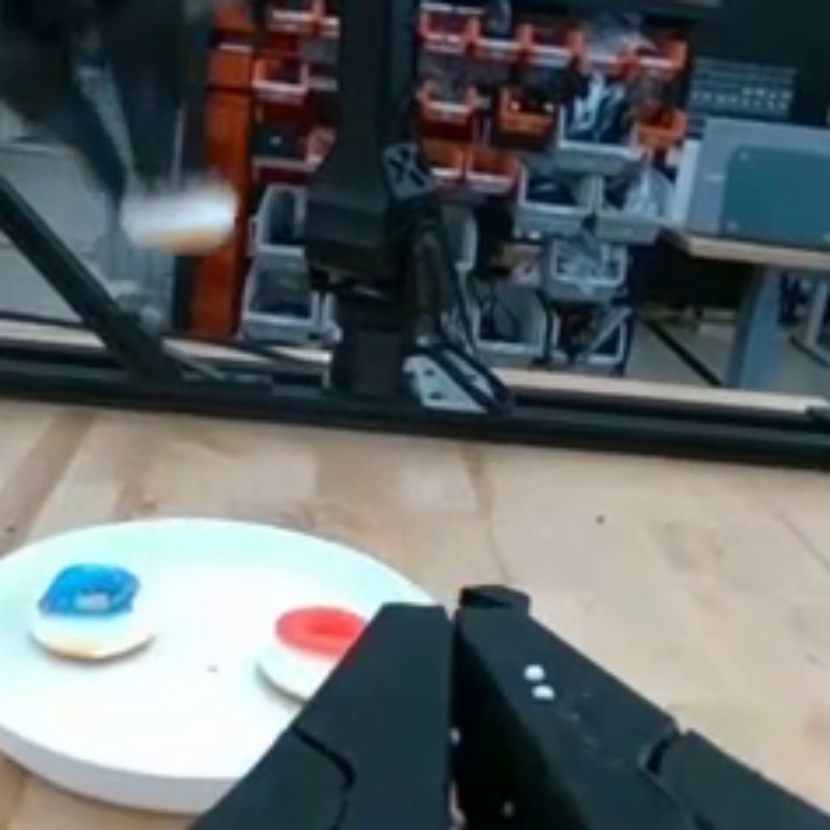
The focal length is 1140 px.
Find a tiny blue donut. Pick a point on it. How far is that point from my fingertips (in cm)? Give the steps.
Where the fingertips would meet: at (443, 629), depth ≈ 10.9 cm
Tiny blue donut: at (92, 590), depth ≈ 45.8 cm
Ahead = object depth - fingertip depth = 45.8 - 10.9 = 34.9 cm
Right of the fingertips ≈ -10.7 cm
Down from the fingertips ≈ 4.4 cm
Distance = √(ahead² + right² + down²) = √(34.9² + (-10.7)² + 4.4²) = 36.8 cm
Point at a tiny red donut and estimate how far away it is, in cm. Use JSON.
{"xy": [316, 628], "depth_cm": 44.8}
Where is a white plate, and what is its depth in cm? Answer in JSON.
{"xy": [138, 730], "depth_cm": 39.6}
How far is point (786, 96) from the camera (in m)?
3.527
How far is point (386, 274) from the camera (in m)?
0.705
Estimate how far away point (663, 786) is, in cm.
6.7
